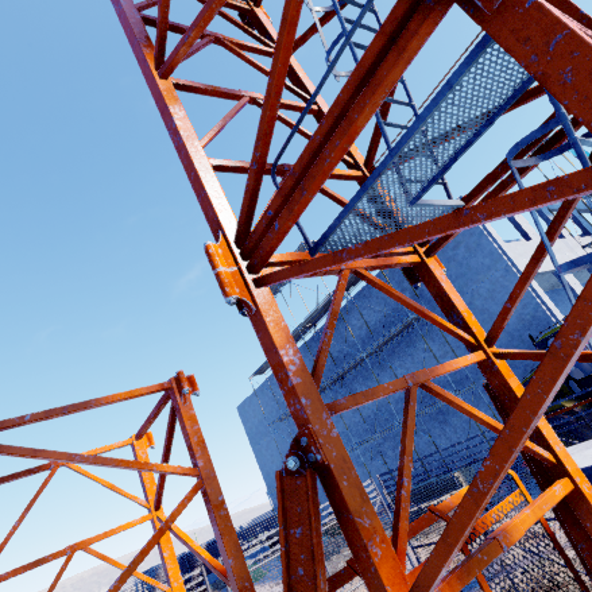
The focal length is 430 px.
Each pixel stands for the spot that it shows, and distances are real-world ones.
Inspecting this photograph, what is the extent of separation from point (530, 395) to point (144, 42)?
4.94 m

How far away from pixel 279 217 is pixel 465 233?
20.2 meters

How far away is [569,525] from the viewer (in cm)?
447

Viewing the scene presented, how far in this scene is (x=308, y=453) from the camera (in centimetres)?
292

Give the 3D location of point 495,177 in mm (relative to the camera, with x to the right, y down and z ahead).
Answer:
(1862, -1120, 4161)

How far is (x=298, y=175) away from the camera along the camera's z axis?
2.80 metres

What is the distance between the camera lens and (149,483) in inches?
269

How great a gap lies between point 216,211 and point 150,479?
17.0 feet

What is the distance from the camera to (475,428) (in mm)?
22107

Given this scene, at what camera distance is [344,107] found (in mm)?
2441

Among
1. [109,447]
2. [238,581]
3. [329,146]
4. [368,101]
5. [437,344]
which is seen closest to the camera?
[368,101]

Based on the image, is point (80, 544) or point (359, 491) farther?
point (80, 544)

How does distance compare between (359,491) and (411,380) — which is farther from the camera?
(411,380)

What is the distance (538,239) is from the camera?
75.1ft

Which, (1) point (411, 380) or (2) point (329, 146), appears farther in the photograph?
(1) point (411, 380)

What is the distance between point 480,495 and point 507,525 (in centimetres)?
165

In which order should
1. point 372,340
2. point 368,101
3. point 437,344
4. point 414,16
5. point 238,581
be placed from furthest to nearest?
point 372,340
point 437,344
point 238,581
point 368,101
point 414,16

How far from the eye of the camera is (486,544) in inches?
125

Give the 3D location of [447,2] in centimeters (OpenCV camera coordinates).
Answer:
(67, -132, 195)

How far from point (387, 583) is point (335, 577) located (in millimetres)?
1268

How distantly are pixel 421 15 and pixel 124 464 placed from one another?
485 cm

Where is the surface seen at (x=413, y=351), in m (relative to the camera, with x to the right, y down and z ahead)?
(6.39, 3.03, 24.41)

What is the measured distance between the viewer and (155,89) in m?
4.28
